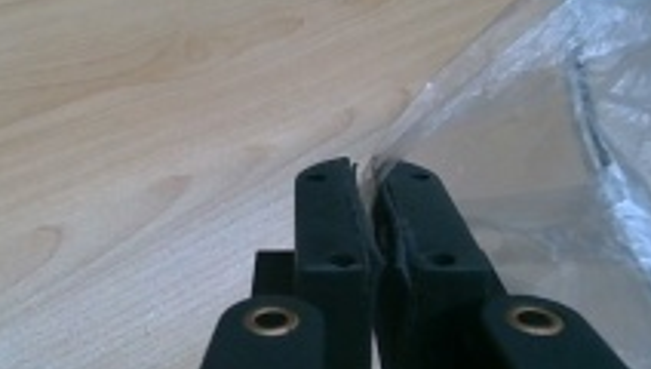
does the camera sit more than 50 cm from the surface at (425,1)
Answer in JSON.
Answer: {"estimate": false}
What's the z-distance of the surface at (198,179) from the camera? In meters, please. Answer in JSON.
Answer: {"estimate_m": 0.256}
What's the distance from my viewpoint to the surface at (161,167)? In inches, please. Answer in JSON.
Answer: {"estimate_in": 10.0}
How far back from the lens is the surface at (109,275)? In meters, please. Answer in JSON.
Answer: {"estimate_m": 0.224}
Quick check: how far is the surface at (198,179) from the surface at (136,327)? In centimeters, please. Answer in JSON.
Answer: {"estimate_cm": 6.3}
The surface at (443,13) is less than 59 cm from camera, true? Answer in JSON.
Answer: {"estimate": true}
